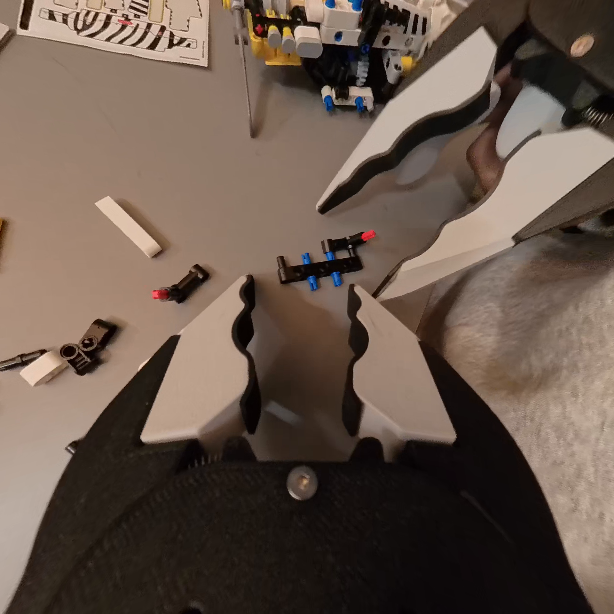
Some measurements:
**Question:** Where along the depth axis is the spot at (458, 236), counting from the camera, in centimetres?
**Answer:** around 11.3 cm

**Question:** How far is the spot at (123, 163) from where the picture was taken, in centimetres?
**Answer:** around 15.0 cm

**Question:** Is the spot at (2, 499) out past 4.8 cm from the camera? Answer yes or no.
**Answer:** yes

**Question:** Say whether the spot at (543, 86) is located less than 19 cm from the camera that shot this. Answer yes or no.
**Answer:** yes

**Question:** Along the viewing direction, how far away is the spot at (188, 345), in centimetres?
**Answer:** around 8.8 cm

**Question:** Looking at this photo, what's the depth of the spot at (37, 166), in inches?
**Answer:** around 5.4 in

